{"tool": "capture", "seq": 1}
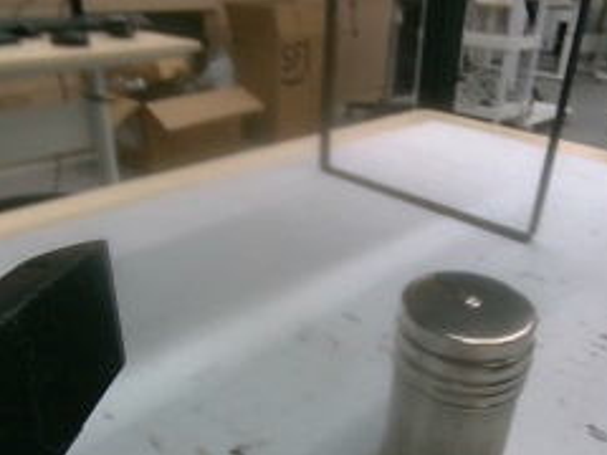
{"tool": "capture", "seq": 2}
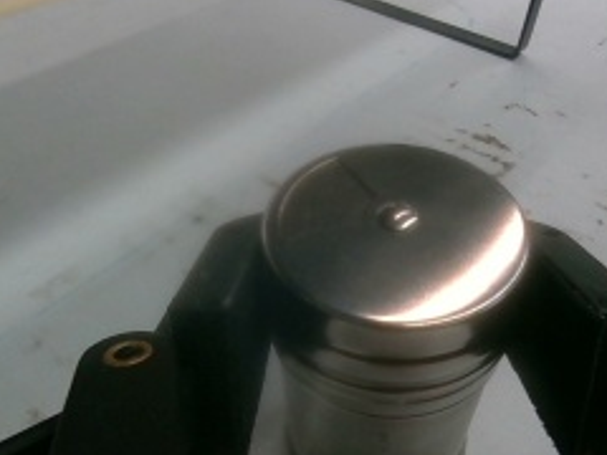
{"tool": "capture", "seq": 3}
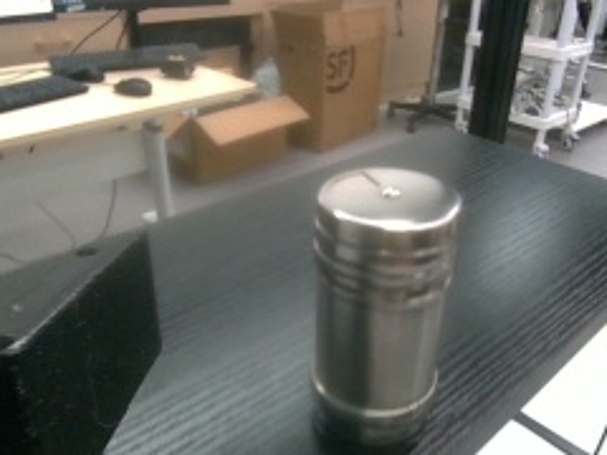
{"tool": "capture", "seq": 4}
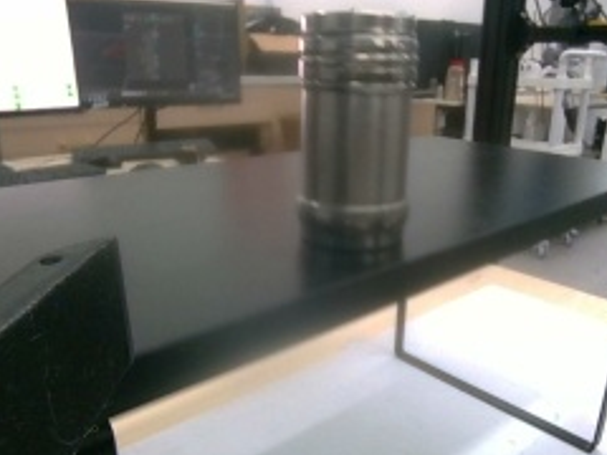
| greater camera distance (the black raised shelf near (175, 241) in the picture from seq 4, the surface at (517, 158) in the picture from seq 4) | surface at (517, 158) in the picture from seq 4 |
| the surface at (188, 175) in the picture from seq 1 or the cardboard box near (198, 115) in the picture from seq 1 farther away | cardboard box near (198, 115) in the picture from seq 1 |
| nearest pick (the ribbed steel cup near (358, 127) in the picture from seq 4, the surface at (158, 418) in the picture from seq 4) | ribbed steel cup near (358, 127) in the picture from seq 4 |
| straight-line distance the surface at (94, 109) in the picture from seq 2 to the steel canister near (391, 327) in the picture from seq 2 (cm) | 22 |
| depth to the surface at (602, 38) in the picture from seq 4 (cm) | 122 |
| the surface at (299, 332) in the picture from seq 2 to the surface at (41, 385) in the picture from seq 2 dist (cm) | 11 |
